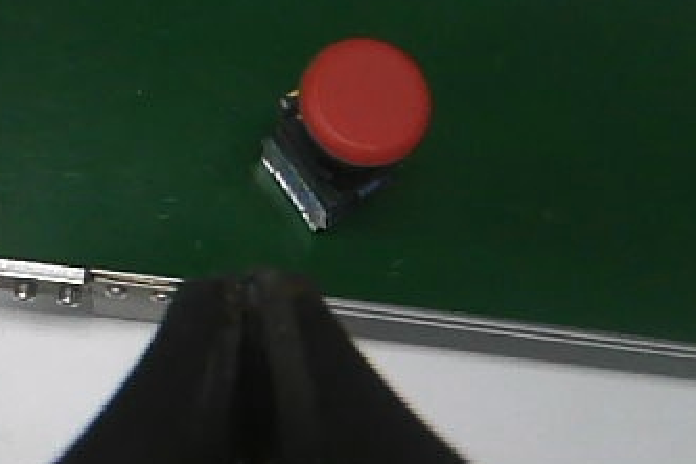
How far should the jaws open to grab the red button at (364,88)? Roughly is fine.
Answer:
4 centimetres
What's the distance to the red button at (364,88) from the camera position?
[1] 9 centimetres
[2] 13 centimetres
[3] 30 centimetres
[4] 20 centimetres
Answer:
[3]
